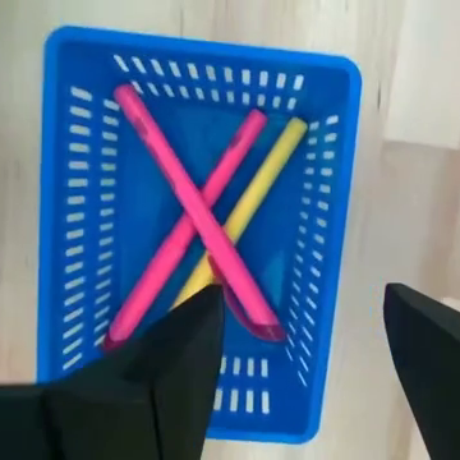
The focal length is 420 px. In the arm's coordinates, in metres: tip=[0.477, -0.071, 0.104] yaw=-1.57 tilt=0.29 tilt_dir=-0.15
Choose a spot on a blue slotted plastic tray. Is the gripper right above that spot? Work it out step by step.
Blue slotted plastic tray: at (84, 152)
Going straight down, the gripper lands at: (282, 258)
Error right in the image ≈ -0.083 m
Error up in the image ≈ 0.049 m
Image right, in the arm's axes = (cos(yaw), sin(yaw)) = (cos(-1.57), sin(-1.57)) = (0.001, -1.000)
Image up, in the arm's axes = (-sin(yaw), cos(yaw)) = (1.000, 0.001)
Move = error right * image right + error up * image up = -0.083 * (0.001, -1.000) + 0.049 * (1.000, 0.001) = (0.049, 0.083) m
Goal = tip + move = (0.477, -0.071) + (0.049, 0.083) = (0.526, 0.012) m
Length of the move = sqrt(0.049^2 + 0.083^2) = 0.096 m
Lined up (within 0.02 m)? 0.096 >= 0.02, so no
